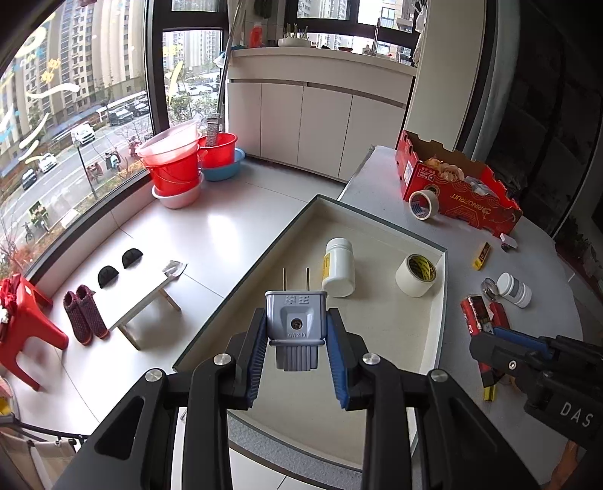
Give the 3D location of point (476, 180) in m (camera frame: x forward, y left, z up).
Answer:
(0.395, -0.420, 0.180)

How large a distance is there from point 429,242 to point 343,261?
14.6 cm

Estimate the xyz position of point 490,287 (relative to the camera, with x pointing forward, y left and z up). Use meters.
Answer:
(0.269, -0.307, -0.047)

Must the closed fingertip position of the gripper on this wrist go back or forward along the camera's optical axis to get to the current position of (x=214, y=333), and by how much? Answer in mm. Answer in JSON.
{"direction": "forward", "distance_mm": 69}

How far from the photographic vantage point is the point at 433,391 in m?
0.06

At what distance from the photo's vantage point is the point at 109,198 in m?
0.97

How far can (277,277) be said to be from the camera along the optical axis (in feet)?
0.86

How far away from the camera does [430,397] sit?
5.6cm

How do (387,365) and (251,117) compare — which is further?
(251,117)

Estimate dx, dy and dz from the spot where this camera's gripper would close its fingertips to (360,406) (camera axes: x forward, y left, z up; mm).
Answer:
(-66, -22, -16)

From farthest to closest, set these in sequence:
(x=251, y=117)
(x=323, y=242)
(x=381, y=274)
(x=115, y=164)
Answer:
(x=251, y=117), (x=115, y=164), (x=323, y=242), (x=381, y=274)

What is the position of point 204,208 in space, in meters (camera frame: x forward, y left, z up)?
(1.209, 0.510, 0.274)

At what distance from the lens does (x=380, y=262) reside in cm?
29.4

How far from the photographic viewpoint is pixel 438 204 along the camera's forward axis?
350 mm

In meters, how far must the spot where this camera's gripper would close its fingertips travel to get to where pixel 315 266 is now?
0.15

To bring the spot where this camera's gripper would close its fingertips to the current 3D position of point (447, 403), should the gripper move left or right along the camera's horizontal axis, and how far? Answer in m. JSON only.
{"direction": "right", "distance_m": 0.047}

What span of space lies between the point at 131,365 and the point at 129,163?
3.722ft

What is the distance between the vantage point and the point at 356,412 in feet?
0.56

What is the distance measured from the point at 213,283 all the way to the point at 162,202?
2.170ft

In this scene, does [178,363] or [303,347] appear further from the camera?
[178,363]

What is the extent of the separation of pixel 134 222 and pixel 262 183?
833mm

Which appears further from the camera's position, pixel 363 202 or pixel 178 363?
pixel 363 202

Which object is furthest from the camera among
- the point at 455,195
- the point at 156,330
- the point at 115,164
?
the point at 115,164

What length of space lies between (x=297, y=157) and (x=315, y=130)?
238 mm

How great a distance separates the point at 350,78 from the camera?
912 millimetres

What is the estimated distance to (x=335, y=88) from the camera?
986mm

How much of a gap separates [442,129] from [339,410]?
1.13 metres
